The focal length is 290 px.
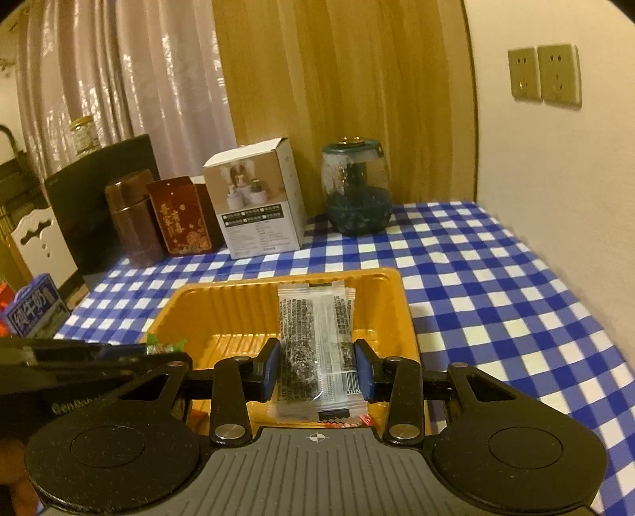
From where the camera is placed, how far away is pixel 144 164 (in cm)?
82.2

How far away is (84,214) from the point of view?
27.62 inches

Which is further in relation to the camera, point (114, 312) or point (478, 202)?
point (478, 202)

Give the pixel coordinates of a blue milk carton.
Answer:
(33, 307)

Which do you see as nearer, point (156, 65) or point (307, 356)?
point (307, 356)

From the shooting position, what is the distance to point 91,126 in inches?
26.18

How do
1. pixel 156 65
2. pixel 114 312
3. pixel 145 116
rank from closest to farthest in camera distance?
pixel 114 312 < pixel 156 65 < pixel 145 116

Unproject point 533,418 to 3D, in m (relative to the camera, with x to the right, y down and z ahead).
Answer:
(0.052, 0.035, 0.051)

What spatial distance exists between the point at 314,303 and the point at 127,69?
67.69 inches

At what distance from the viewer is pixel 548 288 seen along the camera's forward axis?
0.319m

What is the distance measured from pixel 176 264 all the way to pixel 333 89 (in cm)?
46.3

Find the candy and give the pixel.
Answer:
(158,349)

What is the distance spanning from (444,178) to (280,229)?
1.216 feet

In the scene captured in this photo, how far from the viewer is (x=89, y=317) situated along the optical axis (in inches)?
16.81

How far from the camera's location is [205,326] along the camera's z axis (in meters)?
0.357

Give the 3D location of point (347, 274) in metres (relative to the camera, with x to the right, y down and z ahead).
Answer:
(0.033, 0.000, 0.316)

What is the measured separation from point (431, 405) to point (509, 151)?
1.512ft

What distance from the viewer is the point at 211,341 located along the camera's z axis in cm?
35.4

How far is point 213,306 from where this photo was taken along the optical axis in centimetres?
35.1
